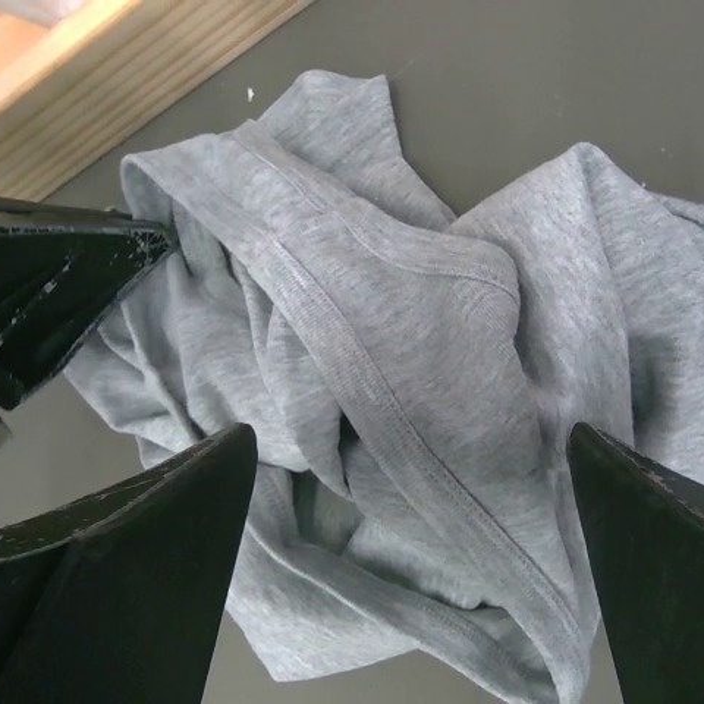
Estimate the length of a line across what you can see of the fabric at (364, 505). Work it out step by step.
Real size ≈ 16.1 cm
Endpoints: (309, 676), (458, 217)
Size in pixels = √((458 - 309)² + (676 - 217)²) = 483 px
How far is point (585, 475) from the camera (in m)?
0.134
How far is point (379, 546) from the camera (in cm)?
18.2
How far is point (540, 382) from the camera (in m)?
0.153
